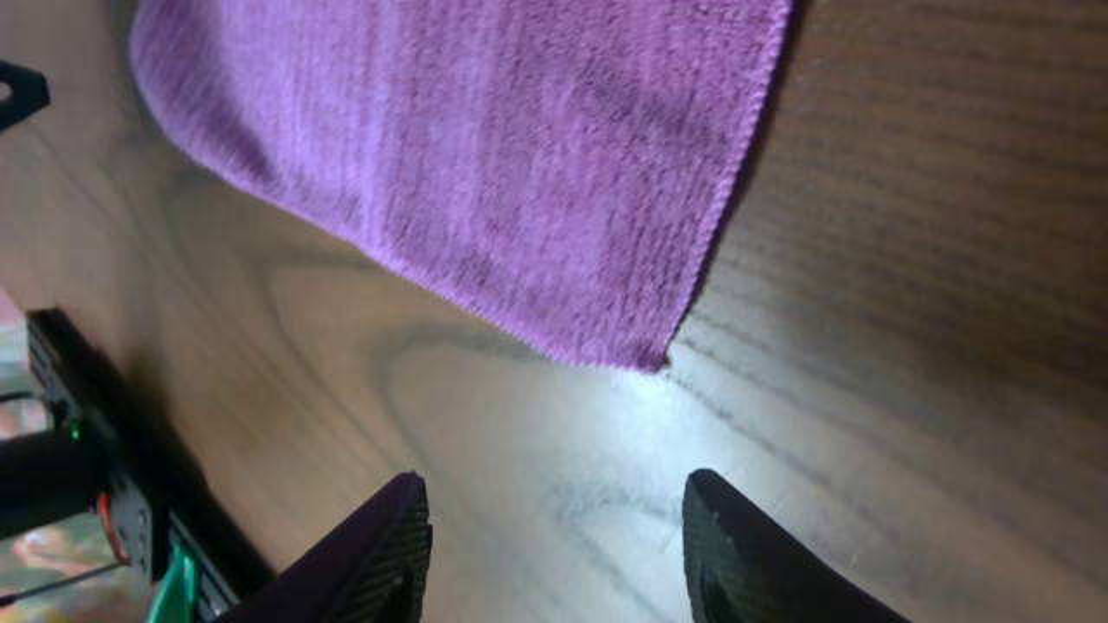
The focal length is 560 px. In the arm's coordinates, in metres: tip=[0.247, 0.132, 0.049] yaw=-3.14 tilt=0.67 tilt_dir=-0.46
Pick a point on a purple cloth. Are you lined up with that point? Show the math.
Purple cloth: at (502, 137)
Going straight down, the gripper lands at: (690, 415)
Gap right in the image ~ -0.059 m
Gap up in the image ~ 0.074 m
Image right, in the arm's axes = (cos(yaw), sin(yaw)) = (cos(-3.14), sin(-3.14)) = (-1.000, -0.002)
Image up, in the arm's axes = (-sin(yaw), cos(yaw)) = (0.002, -1.000)
Move = gap right * image right + gap up * image up = -0.059 * (-1.000, -0.002) + 0.074 * (0.002, -1.000) = (0.059, -0.074) m
New position = tip + move = (0.247, 0.132) + (0.059, -0.074) = (0.306, 0.058) m
Length of the move = sqrt(0.059**2 + (-0.074)**2) = 0.095 m
Lined up (within 0.02 m)? 0.095 >= 0.02, so no
